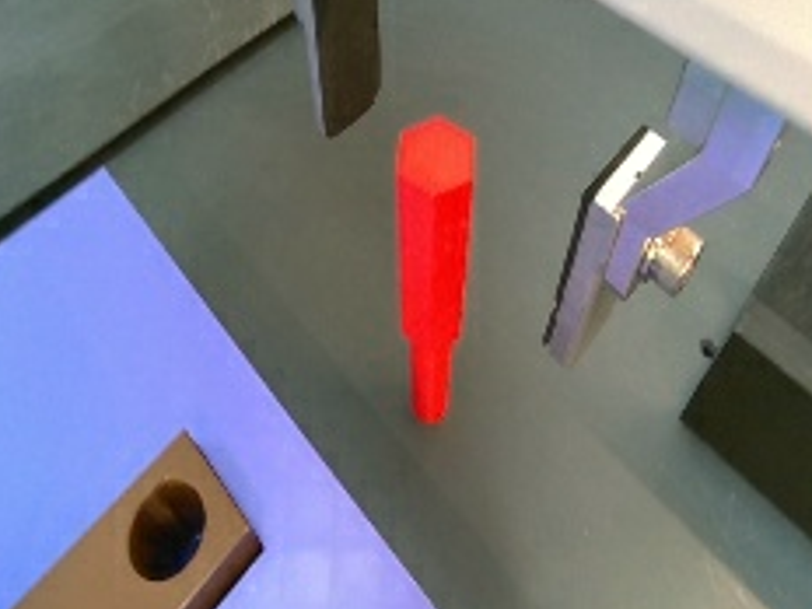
Q: I'm about to grab the red peg @ (x=435, y=169). How wide is it (cm)? Format: JSON
A: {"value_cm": 1.9}
Q: The length of the red peg @ (x=435, y=169) is what (cm)? Format: JSON
A: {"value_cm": 9.9}
